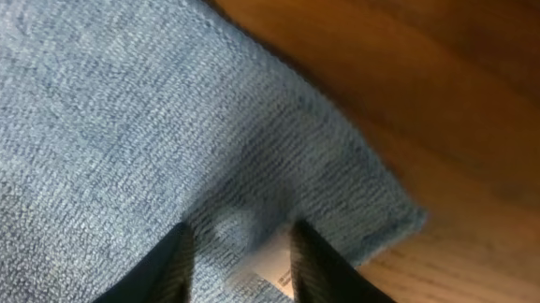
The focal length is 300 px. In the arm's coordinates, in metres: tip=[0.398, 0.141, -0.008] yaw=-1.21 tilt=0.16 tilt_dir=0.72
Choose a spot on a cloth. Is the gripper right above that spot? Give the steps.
Cloth: at (132, 124)
Spot straight below the gripper: (238, 237)
Offset right in the picture ≈ -0.032 m
Offset up in the picture ≈ 0.038 m
Picture right, in the arm's axes = (cos(yaw), sin(yaw)) = (cos(-1.21), sin(-1.21)) = (0.353, -0.936)
Picture up, in the arm's axes = (-sin(yaw), cos(yaw)) = (0.936, 0.353)
Move = offset right × picture right + offset up × picture up = -0.032 × (0.353, -0.936) + 0.038 × (0.936, 0.353) = (0.024, 0.043) m
Goal = tip + move = (0.398, 0.141) + (0.024, 0.043) = (0.422, 0.184) m
Distance to move = √(0.024² + 0.043²) = 0.049 m
Lined up (within 0.02 m)? 0.049 ≥ 0.02, so no
